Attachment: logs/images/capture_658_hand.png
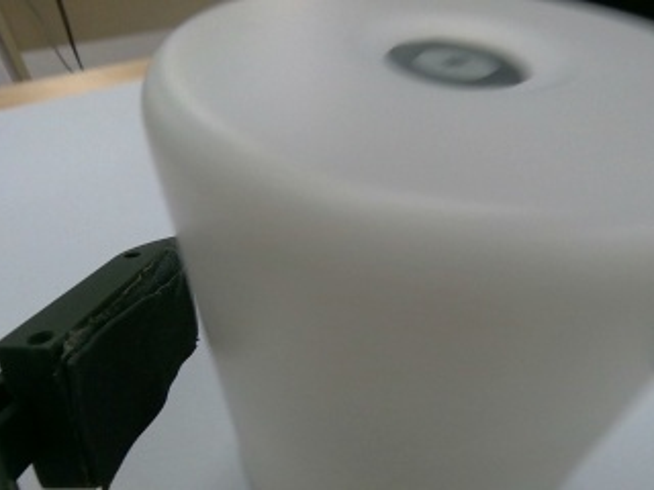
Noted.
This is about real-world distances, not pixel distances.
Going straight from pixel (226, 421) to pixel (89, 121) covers 24 centimeters.
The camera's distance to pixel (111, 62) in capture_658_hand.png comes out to 138 centimeters.
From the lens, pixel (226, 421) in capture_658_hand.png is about 15 centimeters away.
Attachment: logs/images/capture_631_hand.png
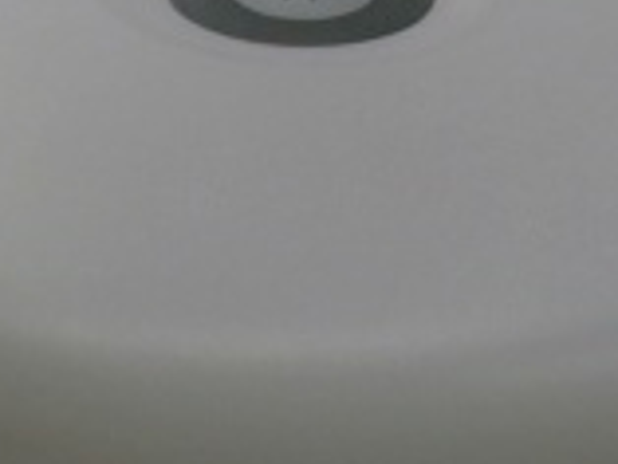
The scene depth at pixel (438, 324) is 4 centimeters.
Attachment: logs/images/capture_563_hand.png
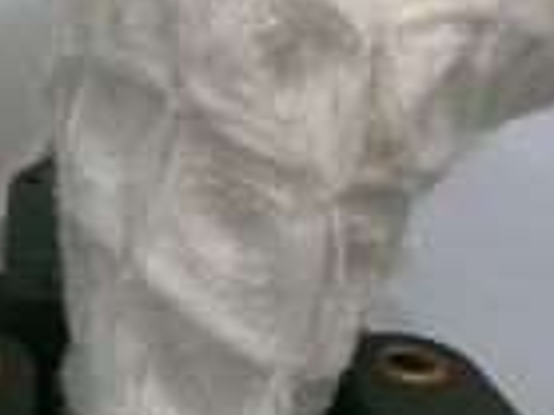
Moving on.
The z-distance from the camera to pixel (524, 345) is 24 centimeters.
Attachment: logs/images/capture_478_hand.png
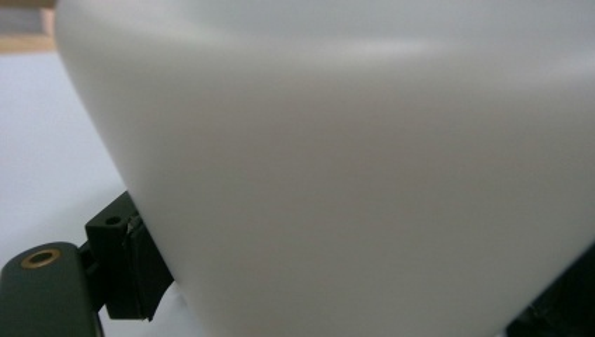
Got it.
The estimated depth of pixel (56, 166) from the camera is 21 centimeters.
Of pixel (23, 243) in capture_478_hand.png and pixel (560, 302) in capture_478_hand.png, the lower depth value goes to pixel (560, 302) in capture_478_hand.png.
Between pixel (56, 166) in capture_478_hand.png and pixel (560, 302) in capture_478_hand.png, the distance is 27 centimeters.
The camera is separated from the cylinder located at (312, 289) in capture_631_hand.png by 4 centimeters.
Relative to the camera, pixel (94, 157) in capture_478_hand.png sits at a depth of 23 centimeters.
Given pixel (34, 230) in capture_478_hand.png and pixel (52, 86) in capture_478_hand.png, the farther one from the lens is pixel (52, 86) in capture_478_hand.png.
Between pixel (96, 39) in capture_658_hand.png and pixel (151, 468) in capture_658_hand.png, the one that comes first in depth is pixel (151, 468) in capture_658_hand.png.
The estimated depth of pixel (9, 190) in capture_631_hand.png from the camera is 5 centimeters.
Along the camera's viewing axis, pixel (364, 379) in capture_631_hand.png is 4 centimeters out.
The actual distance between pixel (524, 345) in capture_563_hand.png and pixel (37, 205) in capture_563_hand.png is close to 17 centimeters.
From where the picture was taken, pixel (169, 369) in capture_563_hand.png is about 7 centimeters away.
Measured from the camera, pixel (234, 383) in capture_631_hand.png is 4 centimeters away.
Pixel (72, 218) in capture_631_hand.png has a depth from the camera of 4 centimeters.
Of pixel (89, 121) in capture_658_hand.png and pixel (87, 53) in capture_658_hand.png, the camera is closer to pixel (89, 121) in capture_658_hand.png.
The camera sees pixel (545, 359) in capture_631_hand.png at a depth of 4 centimeters.
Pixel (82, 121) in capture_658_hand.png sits 30 centimeters from the camera.
